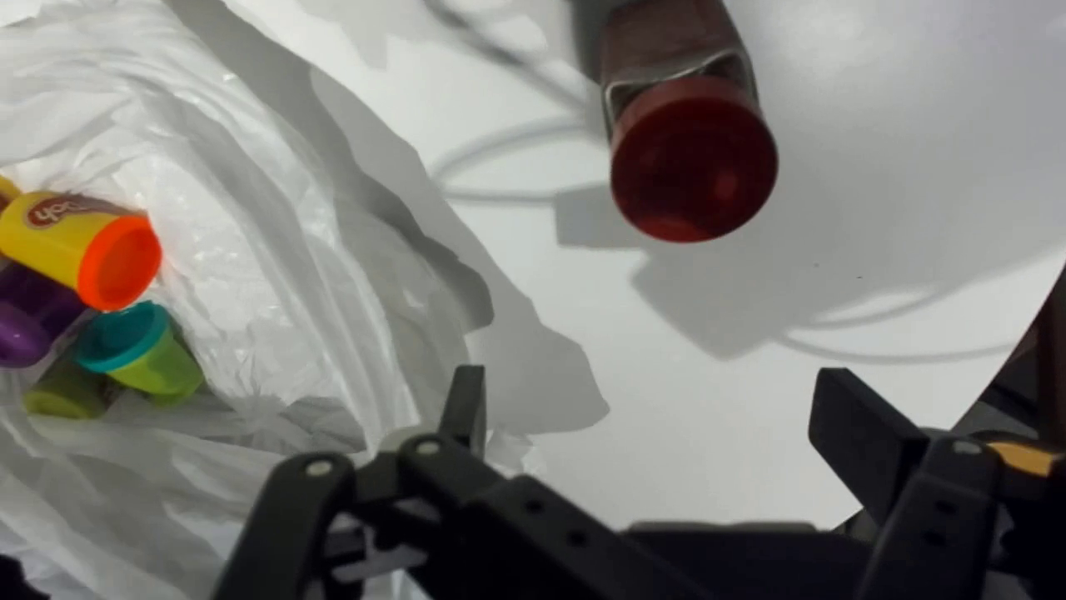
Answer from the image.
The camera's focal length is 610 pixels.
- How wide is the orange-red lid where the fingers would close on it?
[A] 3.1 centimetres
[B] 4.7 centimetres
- B
